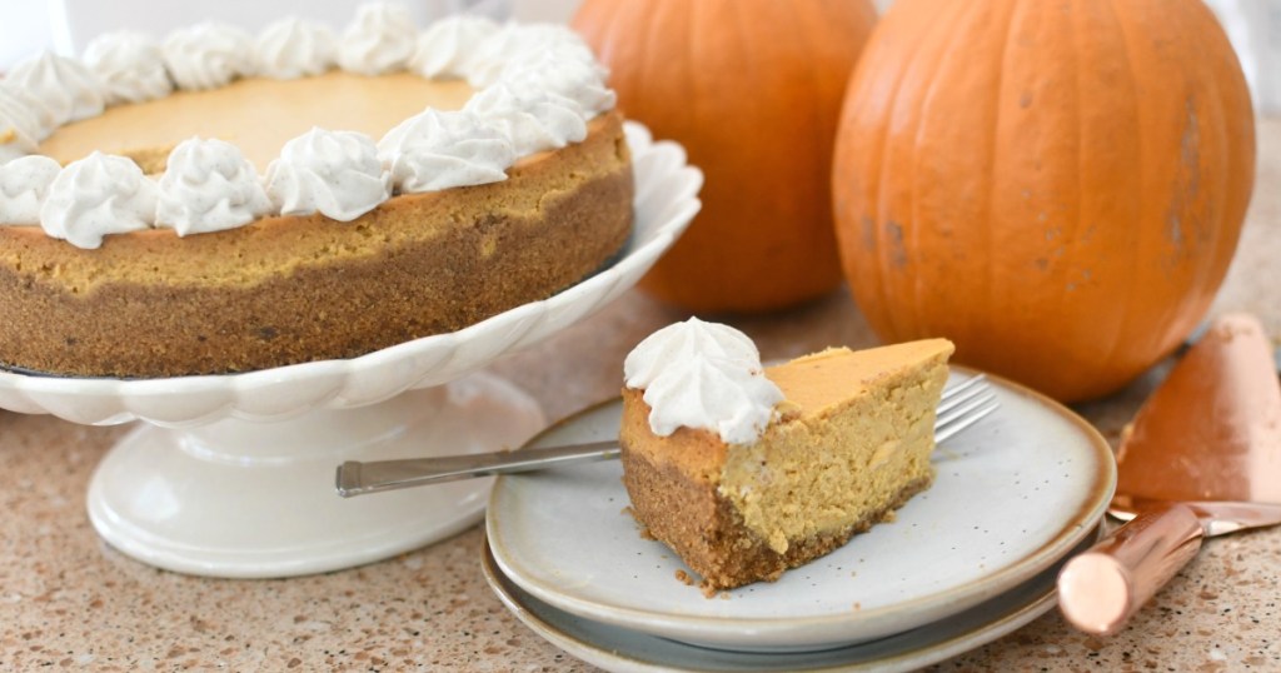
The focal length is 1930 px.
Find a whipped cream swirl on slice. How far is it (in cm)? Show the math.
Position in the image: (703, 380)
Endpoints: (628, 354), (774, 409)
Apparent size = sqrt((774 - 628)**2 + (409 - 354)**2) = 156 px
Real size ~ 4.0 cm
Distance from the camera = focal length * real size / apparent size = 1930 * 4.0 / 156 = 49.5 cm
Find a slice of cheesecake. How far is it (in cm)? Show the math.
Position in the image: (771, 448)
Endpoints: (623, 465), (932, 422)
Apparent size = sqrt((932 - 623)**2 + (465 - 422)**2) = 312 px
Real size ~ 8.1 cm
Distance from the camera = focal length * real size / apparent size = 1930 * 8.1 / 312 = 50.1 cm
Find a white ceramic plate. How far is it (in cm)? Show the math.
Position in the image: (841, 589)
Endpoints: (502, 569), (1107, 503)
Apparent size = sqrt((1107 - 502)**2 + (569 - 503)**2) = 609 px
Real size ~ 15.7 cm
Distance from the camera = focal length * real size / apparent size = 1930 * 15.7 / 609 = 49.8 cm
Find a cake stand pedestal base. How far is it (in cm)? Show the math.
Position in the image: (292, 482)
Endpoints: (93, 521), (542, 428)
Apparent size = sqrt((542 - 93)**2 + (521 - 428)**2) = 459 px
Real size ~ 13.9 cm
Distance from the camera = focal length * real size / apparent size = 1930 * 13.9 / 459 = 58.4 cm
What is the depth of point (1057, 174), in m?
0.573
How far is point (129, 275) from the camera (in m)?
0.509
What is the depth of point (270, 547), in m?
0.564
